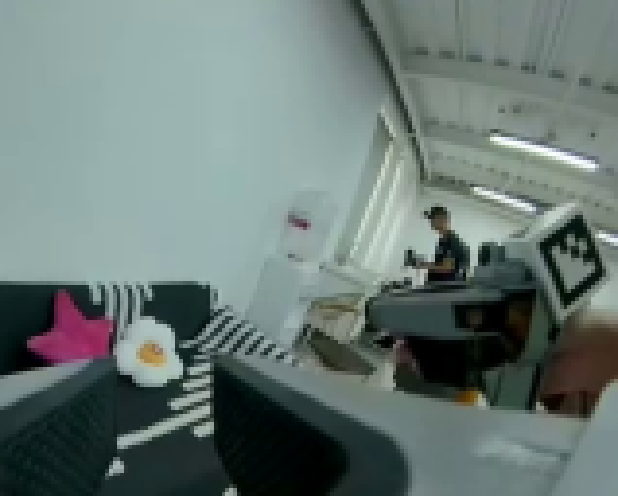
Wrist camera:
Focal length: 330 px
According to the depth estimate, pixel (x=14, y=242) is 0.73 m from the camera.
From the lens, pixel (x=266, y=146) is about 1.78 m away.
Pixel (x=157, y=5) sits 0.88 m from the camera.
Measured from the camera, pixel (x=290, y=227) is 2.27 m away.
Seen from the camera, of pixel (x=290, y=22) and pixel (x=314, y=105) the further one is pixel (x=314, y=105).
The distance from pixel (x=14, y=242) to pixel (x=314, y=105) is 1.93 m.
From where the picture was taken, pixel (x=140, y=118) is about 1.00 m away.
